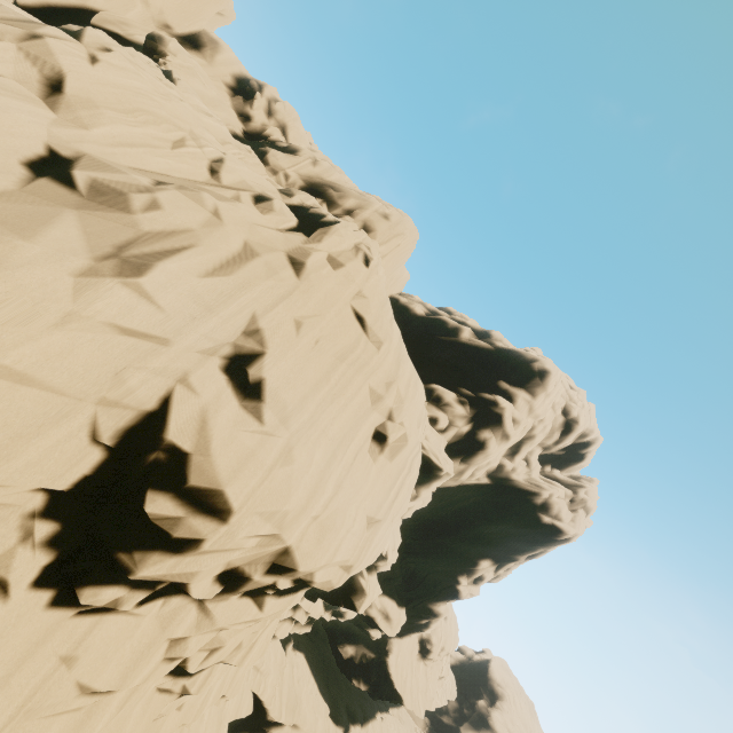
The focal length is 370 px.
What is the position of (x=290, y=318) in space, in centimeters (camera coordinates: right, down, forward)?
(-209, -130, 1004)

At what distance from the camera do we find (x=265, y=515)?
920cm

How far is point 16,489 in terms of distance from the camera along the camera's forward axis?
6953mm

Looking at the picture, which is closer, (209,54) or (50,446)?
(50,446)

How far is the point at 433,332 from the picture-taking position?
31.2 m

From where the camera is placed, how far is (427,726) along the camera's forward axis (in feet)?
252

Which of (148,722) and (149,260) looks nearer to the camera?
(149,260)

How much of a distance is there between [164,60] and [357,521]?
25.6m

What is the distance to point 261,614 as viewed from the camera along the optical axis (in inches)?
434

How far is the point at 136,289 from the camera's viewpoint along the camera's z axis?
7.07 meters

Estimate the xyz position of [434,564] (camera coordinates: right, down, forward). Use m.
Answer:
(6.96, 20.16, 37.41)

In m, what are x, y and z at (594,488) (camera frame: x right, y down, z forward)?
(22.93, 12.24, 36.78)

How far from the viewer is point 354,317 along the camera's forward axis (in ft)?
40.5

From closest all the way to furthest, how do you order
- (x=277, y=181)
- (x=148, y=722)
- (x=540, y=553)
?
(x=148, y=722) → (x=277, y=181) → (x=540, y=553)

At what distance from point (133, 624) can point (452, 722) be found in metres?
101

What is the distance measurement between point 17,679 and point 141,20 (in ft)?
118

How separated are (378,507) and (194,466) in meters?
6.87

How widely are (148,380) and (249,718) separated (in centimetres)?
3382

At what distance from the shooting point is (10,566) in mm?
7141

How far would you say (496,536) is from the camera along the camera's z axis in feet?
117

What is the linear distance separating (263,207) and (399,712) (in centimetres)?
7442

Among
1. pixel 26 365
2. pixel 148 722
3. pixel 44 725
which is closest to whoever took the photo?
pixel 26 365

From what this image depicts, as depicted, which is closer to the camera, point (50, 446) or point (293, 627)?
point (50, 446)
